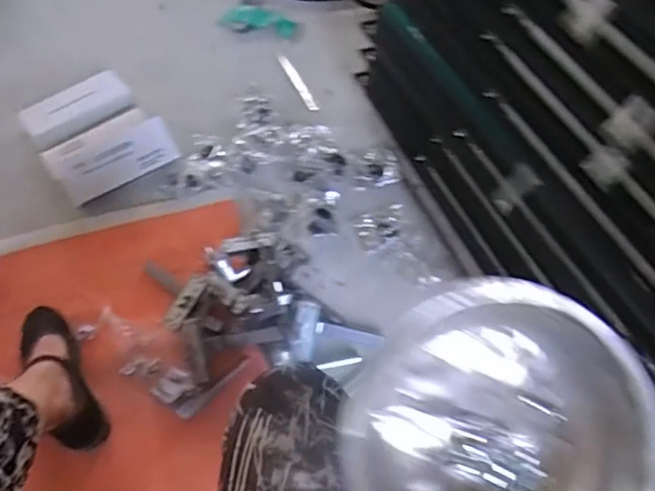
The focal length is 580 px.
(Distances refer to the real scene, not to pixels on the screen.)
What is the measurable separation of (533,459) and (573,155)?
0.488 m

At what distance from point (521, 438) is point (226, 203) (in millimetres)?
801

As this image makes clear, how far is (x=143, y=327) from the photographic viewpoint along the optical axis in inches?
36.32

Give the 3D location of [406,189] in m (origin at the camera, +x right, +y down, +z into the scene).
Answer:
(0.147, -0.106, 1.131)

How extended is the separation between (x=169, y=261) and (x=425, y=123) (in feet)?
1.709

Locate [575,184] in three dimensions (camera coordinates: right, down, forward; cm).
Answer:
(31.8, -7.9, 78.8)

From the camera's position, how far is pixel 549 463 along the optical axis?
1.323ft

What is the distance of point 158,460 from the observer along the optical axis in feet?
2.717

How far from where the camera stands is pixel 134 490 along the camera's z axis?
31.72 inches

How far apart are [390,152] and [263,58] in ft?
1.377

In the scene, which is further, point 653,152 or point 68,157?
point 68,157

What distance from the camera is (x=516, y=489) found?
0.397 meters

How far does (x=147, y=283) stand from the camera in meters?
1.016

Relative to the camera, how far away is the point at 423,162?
1097 millimetres

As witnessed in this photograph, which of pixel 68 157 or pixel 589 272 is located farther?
pixel 68 157

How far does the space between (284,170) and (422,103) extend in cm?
28.6

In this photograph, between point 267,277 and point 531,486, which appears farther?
point 267,277

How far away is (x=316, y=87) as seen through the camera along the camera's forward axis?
52.63 inches

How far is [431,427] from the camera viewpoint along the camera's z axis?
40.8cm

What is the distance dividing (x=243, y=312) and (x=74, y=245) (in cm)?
36.0

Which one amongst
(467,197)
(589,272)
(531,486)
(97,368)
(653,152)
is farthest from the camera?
(467,197)

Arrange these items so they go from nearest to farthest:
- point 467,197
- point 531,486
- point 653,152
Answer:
1. point 531,486
2. point 653,152
3. point 467,197

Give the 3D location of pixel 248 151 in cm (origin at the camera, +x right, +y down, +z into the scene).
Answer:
(-16.0, -18.8, 116.3)
